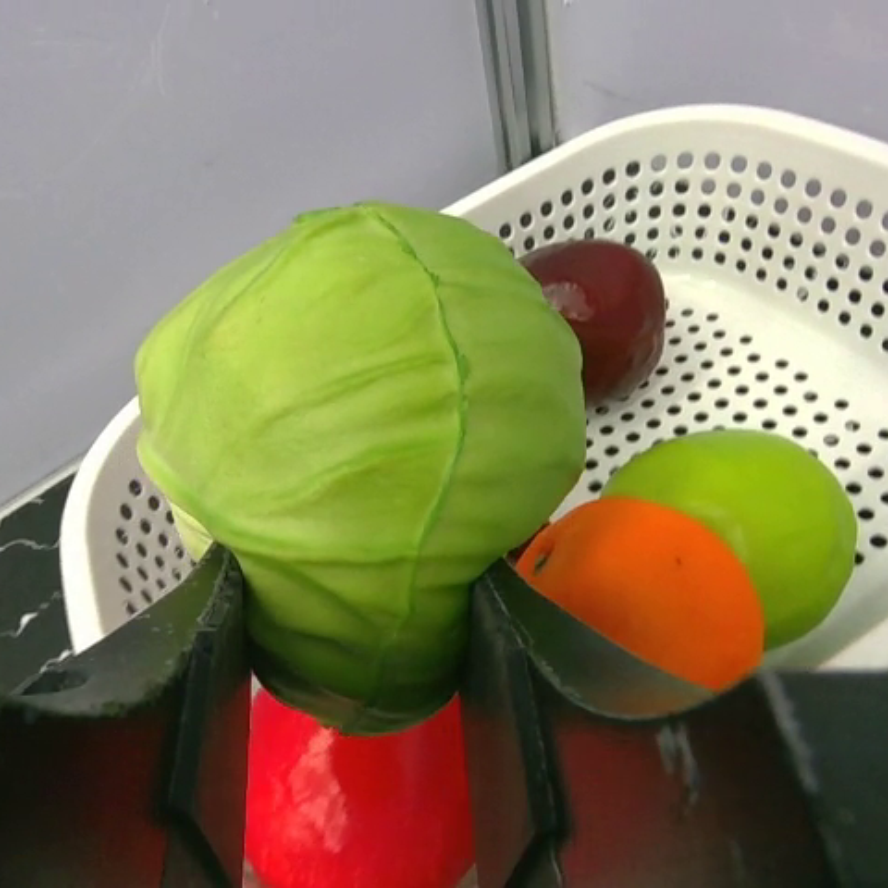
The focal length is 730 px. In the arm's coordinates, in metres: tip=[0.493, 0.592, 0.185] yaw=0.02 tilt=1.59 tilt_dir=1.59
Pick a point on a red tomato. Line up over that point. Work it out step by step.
Red tomato: at (356, 798)
Where the gripper would land: (363, 546)
Gap right in the picture: about -0.020 m
Gap up in the picture: about -0.029 m
Picture right, in the arm's axes = (cos(yaw), sin(yaw)) = (cos(0.02), sin(0.02)) = (1.000, 0.020)
Picture up, in the arm's axes = (-sin(yaw), cos(yaw)) = (-0.020, 1.000)
Move = gap right * picture right + gap up * picture up = -0.020 * (1.000, 0.020) + (-0.029) * (-0.020, 1.000) = (-0.019, -0.029) m
Goal = tip + move = (0.493, 0.592) + (-0.019, -0.029) = (0.474, 0.563) m
Distance to move = sqrt((-0.019)^2 + (-0.029)^2) = 0.035 m
Lined up before the move (within 0.02 m)? 0.035 >= 0.02, so no
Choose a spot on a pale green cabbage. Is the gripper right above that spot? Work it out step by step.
Pale green cabbage: at (365, 426)
Where the gripper would land: (363, 546)
Gap right in the picture: about 0.013 m
Gap up in the picture: about -0.012 m, after correcting for the viewing angle (in raw pixels, the point is above the landing spot)
Picture right, in the arm's axes = (cos(yaw), sin(yaw)) = (cos(0.02), sin(0.02)) = (1.000, 0.020)
Picture up, in the arm's axes = (-sin(yaw), cos(yaw)) = (-0.020, 1.000)
Move = gap right * picture right + gap up * picture up = 0.013 * (1.000, 0.020) + (-0.012) * (-0.020, 1.000) = (0.013, -0.012) m
Goal = tip + move = (0.493, 0.592) + (0.013, -0.012) = (0.506, 0.580) m
Distance to move = sqrt(0.013^2 + (-0.012)^2) = 0.018 m
Lined up (within 0.02 m)? 0.018 < 0.02, so yes
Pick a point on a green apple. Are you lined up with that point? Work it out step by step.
Green apple: at (772, 502)
Where the gripper would land: (363, 546)
Gap right in the picture: about 0.108 m
Gap up in the picture: about 0.048 m
Picture right, in the arm's axes = (cos(yaw), sin(yaw)) = (cos(0.02), sin(0.02)) = (1.000, 0.020)
Picture up, in the arm's axes = (-sin(yaw), cos(yaw)) = (-0.020, 1.000)
Move = gap right * picture right + gap up * picture up = 0.108 * (1.000, 0.020) + 0.048 * (-0.020, 1.000) = (0.107, 0.050) m
Goal = tip + move = (0.493, 0.592) + (0.107, 0.050) = (0.600, 0.642) m
Distance to move = sqrt(0.107^2 + 0.050^2) = 0.118 m
Lined up (within 0.02 m)? 0.118 >= 0.02, so no
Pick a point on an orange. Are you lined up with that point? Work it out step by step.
Orange: at (642, 583)
Where the gripper would land: (363, 546)
Gap right in the picture: about 0.059 m
Gap up in the picture: about 0.011 m, after correcting for the viewing angle (in raw pixels, the point is below the landing spot)
Picture right, in the arm's axes = (cos(yaw), sin(yaw)) = (cos(0.02), sin(0.02)) = (1.000, 0.020)
Picture up, in the arm's axes = (-sin(yaw), cos(yaw)) = (-0.020, 1.000)
Move = gap right * picture right + gap up * picture up = 0.059 * (1.000, 0.020) + 0.011 * (-0.020, 1.000) = (0.059, 0.012) m
Goal = tip + move = (0.493, 0.592) + (0.059, 0.012) = (0.552, 0.604) m
Distance to move = sqrt(0.059^2 + 0.012^2) = 0.060 m
Lined up (within 0.02 m)? 0.060 >= 0.02, so no
